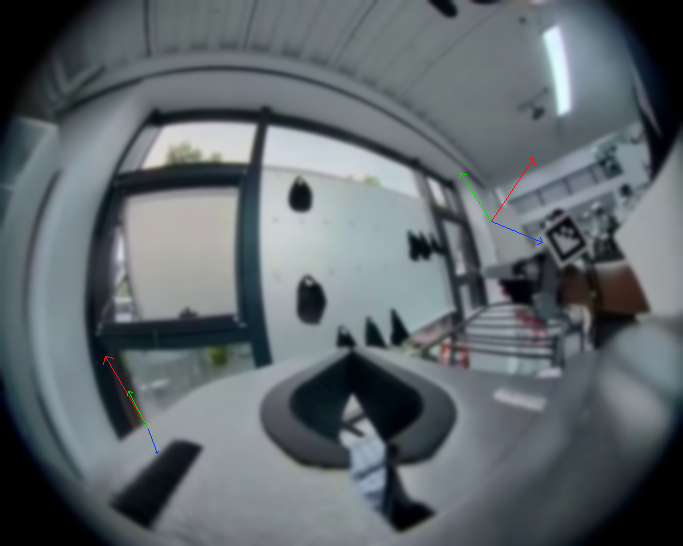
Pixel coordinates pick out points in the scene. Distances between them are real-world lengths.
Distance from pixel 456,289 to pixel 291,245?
Roughly 1.53 meters.
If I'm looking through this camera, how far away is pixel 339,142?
1.21 meters.
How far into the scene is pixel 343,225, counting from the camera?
It's about 1.03 meters away.
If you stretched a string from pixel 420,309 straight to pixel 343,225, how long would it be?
I'd say 0.88 meters.
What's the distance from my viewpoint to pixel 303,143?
Maybe 1.04 meters.
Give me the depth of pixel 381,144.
It's about 1.40 meters away.
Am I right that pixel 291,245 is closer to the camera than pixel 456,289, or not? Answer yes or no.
yes
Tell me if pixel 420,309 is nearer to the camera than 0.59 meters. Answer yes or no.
no
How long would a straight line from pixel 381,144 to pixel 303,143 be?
I'd say 0.84 meters.
